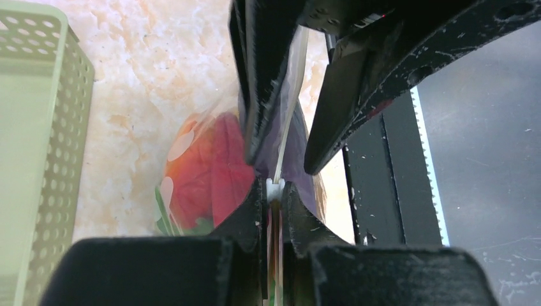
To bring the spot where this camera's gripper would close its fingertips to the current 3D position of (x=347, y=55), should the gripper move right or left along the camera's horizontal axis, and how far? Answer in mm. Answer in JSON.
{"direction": "right", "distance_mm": 35}

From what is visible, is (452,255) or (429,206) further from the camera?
(429,206)

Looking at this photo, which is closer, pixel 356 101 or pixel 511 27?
pixel 511 27

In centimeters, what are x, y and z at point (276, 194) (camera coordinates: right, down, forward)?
(0.1, 1.8, 12.2)

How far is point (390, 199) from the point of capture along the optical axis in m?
0.365

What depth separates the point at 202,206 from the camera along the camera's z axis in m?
0.172

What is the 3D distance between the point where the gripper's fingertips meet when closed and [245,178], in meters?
0.022

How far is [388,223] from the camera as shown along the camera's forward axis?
357 mm

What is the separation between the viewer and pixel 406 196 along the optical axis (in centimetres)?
36.7

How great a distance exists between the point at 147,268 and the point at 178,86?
346 mm

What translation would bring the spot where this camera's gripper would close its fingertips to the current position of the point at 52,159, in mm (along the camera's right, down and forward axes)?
(-198, -13, 94)

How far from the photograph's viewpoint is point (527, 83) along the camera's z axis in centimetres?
45.7

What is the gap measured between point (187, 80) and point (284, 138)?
9.86 inches

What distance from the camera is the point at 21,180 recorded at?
0.948 ft

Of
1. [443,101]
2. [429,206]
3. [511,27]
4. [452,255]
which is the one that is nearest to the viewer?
[452,255]

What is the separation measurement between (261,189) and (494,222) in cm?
41.5

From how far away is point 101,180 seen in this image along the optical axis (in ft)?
1.001

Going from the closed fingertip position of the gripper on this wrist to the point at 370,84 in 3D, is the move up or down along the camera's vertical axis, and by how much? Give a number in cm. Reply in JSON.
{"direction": "up", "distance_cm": 4.7}

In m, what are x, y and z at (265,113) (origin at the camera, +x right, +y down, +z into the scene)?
(-0.004, -0.017, 0.120)

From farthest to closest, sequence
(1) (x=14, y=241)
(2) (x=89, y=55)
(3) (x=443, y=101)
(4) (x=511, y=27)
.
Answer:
(3) (x=443, y=101) → (2) (x=89, y=55) → (1) (x=14, y=241) → (4) (x=511, y=27)

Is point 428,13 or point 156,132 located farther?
point 156,132

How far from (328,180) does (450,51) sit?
27.7 cm

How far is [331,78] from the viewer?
14.5 cm

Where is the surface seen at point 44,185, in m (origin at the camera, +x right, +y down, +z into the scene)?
(-0.197, 0.027, 0.233)

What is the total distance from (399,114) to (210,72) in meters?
0.268

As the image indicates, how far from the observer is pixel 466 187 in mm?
389

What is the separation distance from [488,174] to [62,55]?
1.778 ft
